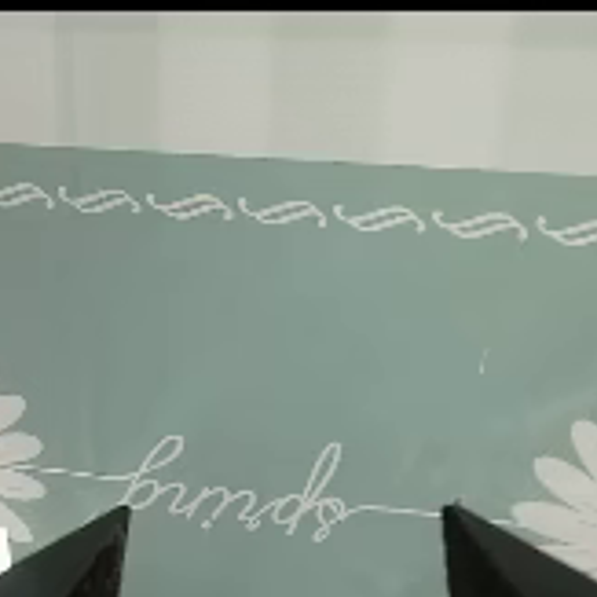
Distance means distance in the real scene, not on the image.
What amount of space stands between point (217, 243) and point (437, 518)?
140mm

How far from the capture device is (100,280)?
33.3cm

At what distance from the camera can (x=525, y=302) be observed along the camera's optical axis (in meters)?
0.307

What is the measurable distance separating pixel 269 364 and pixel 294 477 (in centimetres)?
5.0

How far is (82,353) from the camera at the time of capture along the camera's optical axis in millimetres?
342

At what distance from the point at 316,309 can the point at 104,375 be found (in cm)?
9.4

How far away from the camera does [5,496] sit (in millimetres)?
368

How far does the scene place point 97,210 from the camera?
0.325 meters

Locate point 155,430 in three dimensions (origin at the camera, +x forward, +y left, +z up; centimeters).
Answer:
(34.6, 6.0, -5.5)

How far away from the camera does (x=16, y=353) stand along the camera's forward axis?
1.140 ft

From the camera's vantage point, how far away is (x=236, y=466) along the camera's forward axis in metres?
0.344

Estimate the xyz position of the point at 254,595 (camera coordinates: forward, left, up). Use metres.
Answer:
(0.358, 0.019, -0.130)

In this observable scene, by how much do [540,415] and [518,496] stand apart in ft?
0.112

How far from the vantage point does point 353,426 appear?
0.330 meters

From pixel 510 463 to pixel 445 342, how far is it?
0.054m

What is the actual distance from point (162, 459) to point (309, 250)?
0.362ft

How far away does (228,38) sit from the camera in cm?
30.0

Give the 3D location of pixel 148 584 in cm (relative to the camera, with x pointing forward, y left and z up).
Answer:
(36.7, 6.7, -12.8)
